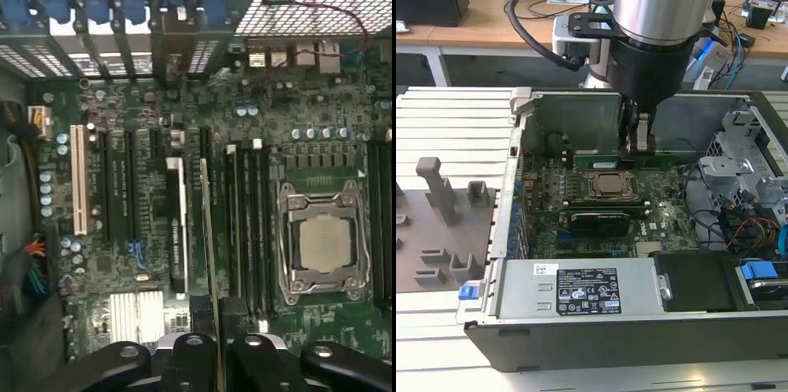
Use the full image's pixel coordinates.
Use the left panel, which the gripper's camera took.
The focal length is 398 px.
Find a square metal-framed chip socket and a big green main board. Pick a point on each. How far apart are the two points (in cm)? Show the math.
Square metal-framed chip socket: pixel (322, 241), depth: about 32.8 cm
Big green main board: pixel (123, 258), depth: about 32.3 cm
Difference across the image: about 16.4 cm
Depth difference = 32.8 - 32.3 = 0.5 cm
Total distance = sqrt(difference across the image^2 + depth difference^2) = sqrt(16.4^2 + 0.5^2) = 16.4 cm
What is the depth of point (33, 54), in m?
0.25
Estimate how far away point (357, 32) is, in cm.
29.6
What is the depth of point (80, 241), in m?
0.32
